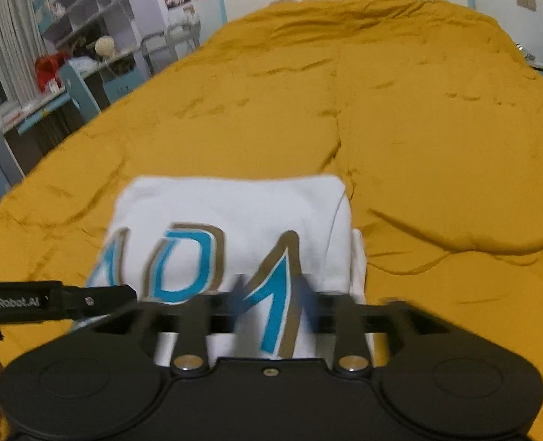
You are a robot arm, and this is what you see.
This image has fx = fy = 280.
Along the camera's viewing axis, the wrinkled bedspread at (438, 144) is 28.9 centimetres out.
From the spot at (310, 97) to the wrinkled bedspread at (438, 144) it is 26.4 centimetres.
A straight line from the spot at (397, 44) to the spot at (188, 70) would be 78.2 centimetres long.
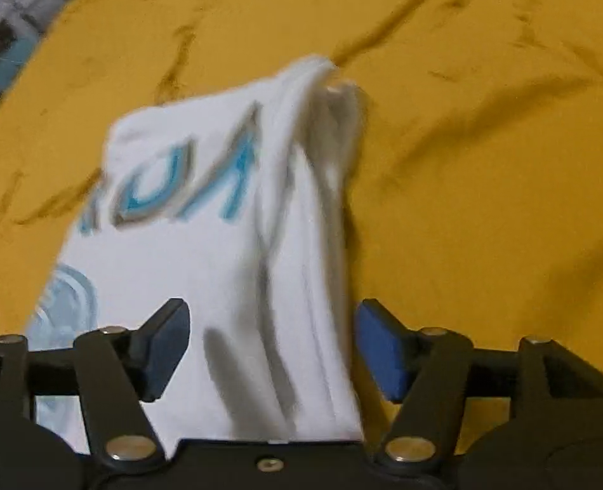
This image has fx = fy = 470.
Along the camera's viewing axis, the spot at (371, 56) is 31.4 centimetres out.
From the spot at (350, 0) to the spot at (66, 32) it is 101.6 centimetres.
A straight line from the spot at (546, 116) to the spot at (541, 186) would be 4.3 centimetres long.
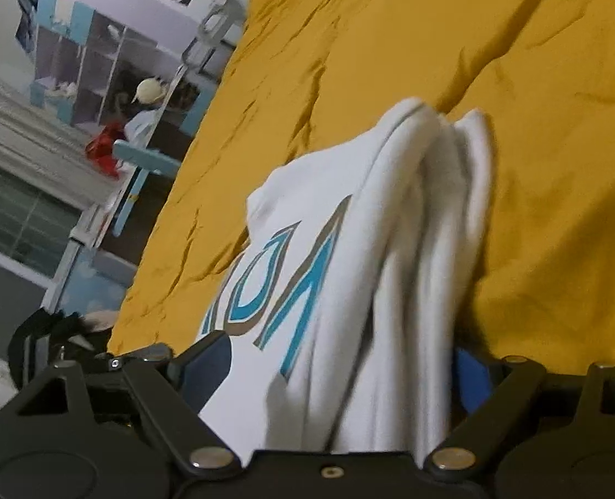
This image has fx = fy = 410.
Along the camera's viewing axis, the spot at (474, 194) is 13.8 centimetres out.
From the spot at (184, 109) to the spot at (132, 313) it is 142.0 centimetres.
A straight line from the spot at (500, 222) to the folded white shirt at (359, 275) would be 6.1 centimetres long.
